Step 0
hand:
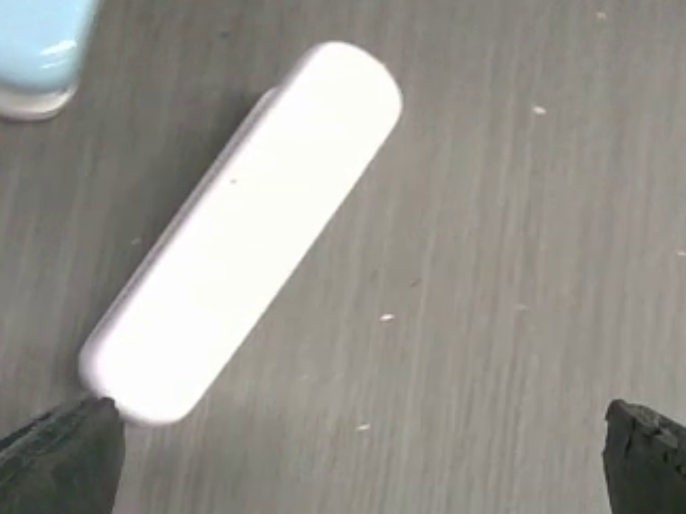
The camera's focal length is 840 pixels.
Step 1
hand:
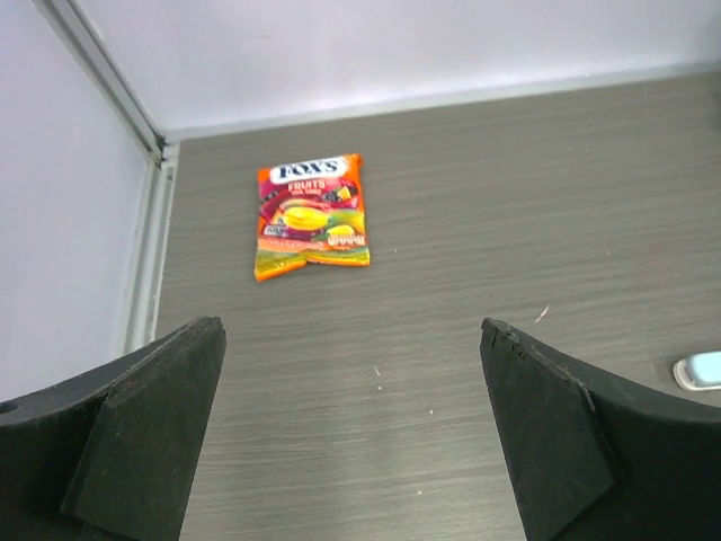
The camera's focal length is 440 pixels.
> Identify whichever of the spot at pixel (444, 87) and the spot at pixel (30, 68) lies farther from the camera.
the spot at pixel (444, 87)
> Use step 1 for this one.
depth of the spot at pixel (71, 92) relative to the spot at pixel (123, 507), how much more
~398 mm
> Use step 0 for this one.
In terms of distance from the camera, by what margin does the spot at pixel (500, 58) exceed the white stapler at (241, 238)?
~93 mm
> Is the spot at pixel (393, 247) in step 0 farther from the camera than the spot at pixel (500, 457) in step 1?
no
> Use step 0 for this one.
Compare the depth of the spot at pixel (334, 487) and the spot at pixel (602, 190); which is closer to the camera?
the spot at pixel (334, 487)
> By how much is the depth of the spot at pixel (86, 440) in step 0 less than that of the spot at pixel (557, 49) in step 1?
465 mm
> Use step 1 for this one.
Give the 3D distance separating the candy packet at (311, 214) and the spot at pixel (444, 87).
~286 mm
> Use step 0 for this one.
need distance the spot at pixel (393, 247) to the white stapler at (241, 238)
~77 mm
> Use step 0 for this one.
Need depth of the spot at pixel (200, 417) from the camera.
~232 mm
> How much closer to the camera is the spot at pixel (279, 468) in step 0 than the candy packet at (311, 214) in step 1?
284 mm
